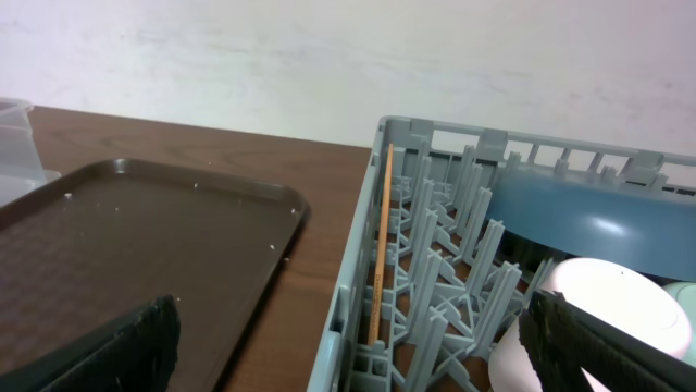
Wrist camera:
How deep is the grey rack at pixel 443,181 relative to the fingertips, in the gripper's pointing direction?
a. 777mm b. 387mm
b

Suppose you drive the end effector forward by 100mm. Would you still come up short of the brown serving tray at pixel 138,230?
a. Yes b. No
a

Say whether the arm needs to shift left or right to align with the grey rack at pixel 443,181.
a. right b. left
a

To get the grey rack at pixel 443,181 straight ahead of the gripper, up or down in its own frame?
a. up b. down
b

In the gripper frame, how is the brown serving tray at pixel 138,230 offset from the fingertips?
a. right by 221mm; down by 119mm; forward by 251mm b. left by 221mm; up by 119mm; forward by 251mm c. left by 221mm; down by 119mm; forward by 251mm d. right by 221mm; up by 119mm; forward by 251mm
c

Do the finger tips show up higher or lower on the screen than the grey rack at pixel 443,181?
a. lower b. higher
a

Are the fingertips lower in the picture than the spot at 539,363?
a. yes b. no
b

